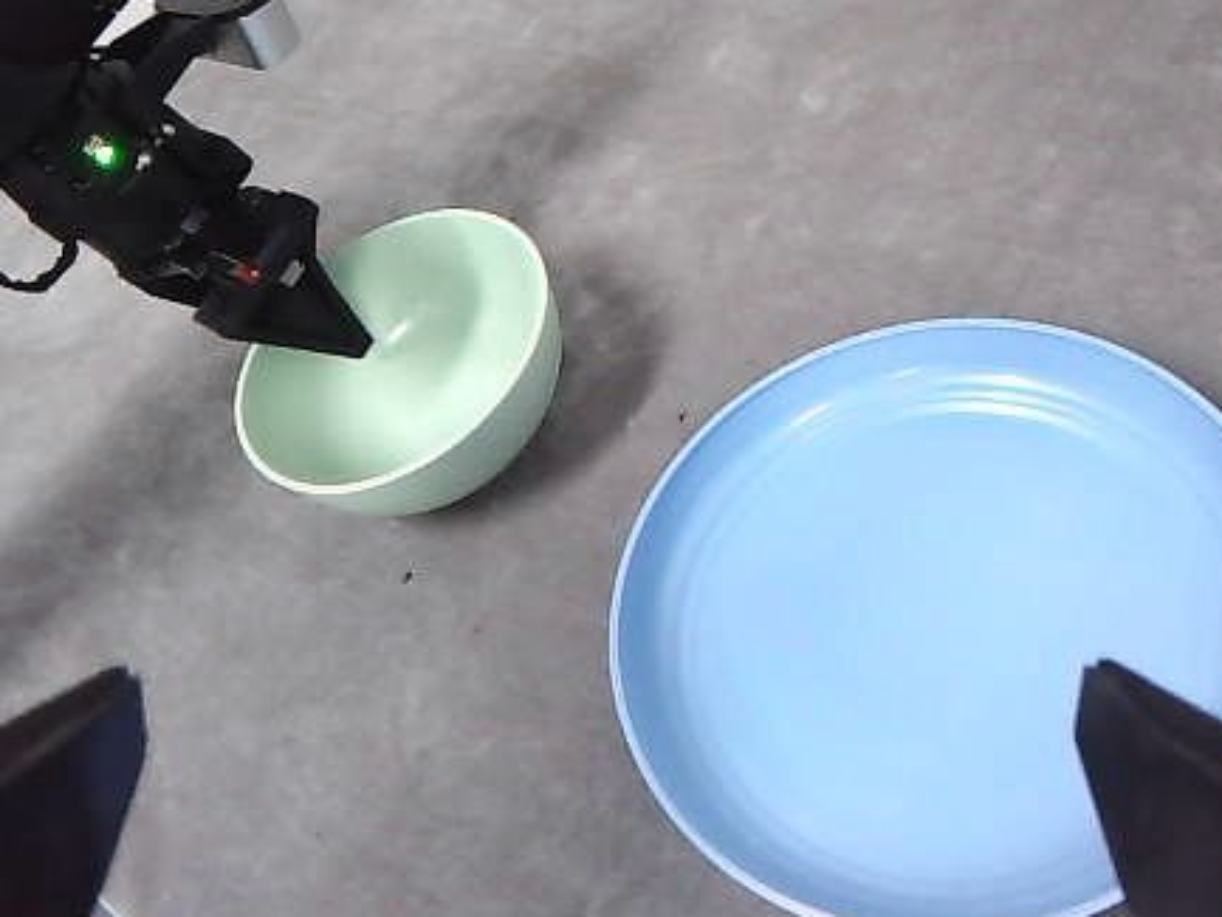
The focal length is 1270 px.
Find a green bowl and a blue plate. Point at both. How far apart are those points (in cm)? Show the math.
Green bowl: pixel (402, 430), depth ≈ 52.6 cm
Blue plate: pixel (879, 574), depth ≈ 40.3 cm
Offset across the image ≈ 17.6 cm
Depth offset = 52.6 - 40.3 = 12.3 cm
Total distance = sqrt(offset across the image^2 + depth offset^2) = sqrt(17.6^2 + 12.3^2) = 21.5 cm
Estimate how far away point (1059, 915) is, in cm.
31.4
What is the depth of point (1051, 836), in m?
0.341
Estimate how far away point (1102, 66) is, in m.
0.499
